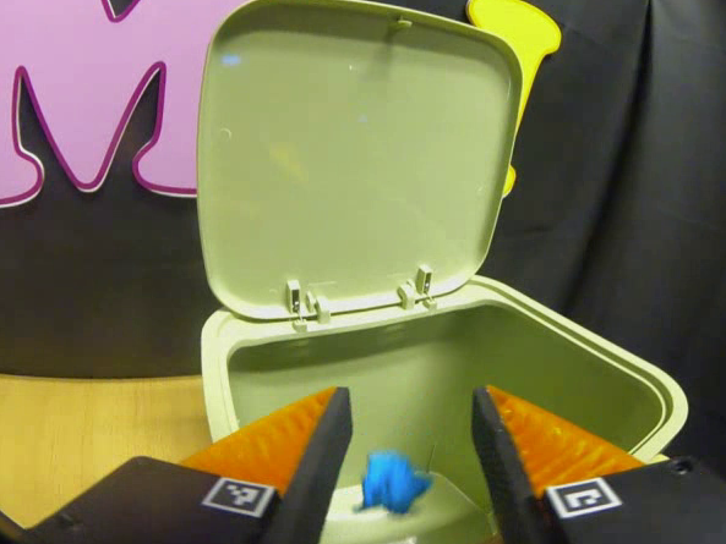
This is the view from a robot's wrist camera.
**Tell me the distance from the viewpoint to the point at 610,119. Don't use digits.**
fifty-one centimetres

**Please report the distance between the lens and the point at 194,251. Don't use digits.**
thirty-eight centimetres

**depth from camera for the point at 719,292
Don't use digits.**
forty-five centimetres

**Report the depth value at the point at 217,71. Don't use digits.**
sixteen centimetres

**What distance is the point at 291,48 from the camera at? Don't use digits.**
sixteen centimetres

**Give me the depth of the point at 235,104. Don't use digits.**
seventeen centimetres

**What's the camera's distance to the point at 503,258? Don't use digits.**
fifty-two centimetres

